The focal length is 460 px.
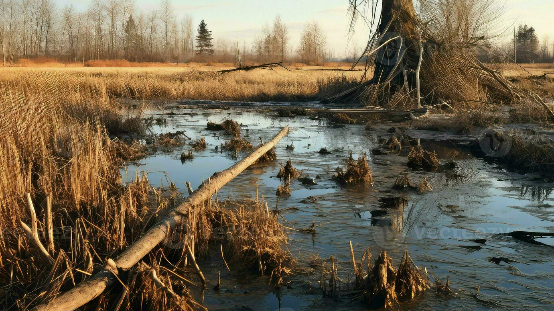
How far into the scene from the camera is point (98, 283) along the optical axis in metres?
3.13

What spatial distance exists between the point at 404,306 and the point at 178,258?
80.9 inches

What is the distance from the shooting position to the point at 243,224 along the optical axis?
433cm

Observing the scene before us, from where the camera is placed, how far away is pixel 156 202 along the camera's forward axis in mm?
5220

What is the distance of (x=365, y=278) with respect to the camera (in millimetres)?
3687

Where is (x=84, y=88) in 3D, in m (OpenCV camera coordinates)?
(-7.90, -2.76, 18.79)

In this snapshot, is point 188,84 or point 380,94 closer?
point 380,94

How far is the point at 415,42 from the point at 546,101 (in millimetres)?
6972

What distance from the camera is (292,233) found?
4995 millimetres

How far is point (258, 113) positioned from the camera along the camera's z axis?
1768cm

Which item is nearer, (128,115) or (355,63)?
(128,115)

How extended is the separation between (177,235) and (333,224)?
1894 mm

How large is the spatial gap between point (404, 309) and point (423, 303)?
18 cm

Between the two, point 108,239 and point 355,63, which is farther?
point 355,63

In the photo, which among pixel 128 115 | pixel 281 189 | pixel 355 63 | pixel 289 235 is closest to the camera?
pixel 289 235

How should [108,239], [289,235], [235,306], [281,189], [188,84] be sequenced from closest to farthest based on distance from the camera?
1. [235,306]
2. [108,239]
3. [289,235]
4. [281,189]
5. [188,84]

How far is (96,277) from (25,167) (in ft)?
8.64

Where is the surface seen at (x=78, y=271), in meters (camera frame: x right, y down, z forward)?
(-1.55, 0.91, 3.57)

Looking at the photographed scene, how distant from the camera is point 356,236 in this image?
493 cm

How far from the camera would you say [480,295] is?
12.0 feet

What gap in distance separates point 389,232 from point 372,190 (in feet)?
5.95

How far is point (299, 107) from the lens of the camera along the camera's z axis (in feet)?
60.6

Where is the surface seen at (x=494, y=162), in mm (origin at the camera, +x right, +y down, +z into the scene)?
(4153, 134, 9073)
